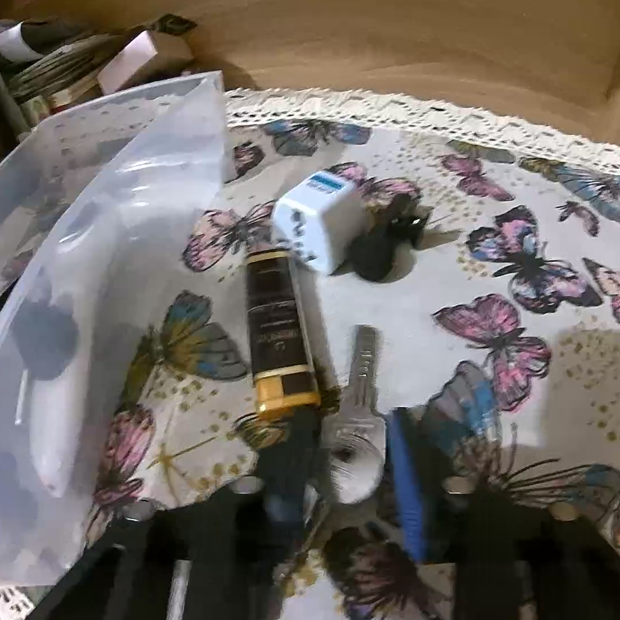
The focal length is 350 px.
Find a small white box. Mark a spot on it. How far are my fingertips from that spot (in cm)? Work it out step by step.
Where the fingertips would meet: at (351, 430), depth: about 12.9 cm
Small white box: at (318, 216), depth: about 13.9 cm
Forward = object depth - fingertip depth = 13.9 - 12.9 = 1.0 cm
Right of the fingertips: about -1.3 cm
Down from the fingertips: about -8.4 cm
Straight-line distance = sqrt(forward^2 + right^2 + down^2) = sqrt(1.0^2 + (-1.3)^2 + (-8.4)^2) = 8.6 cm
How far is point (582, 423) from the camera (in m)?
0.121
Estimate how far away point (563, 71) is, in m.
0.226
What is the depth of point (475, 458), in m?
0.118
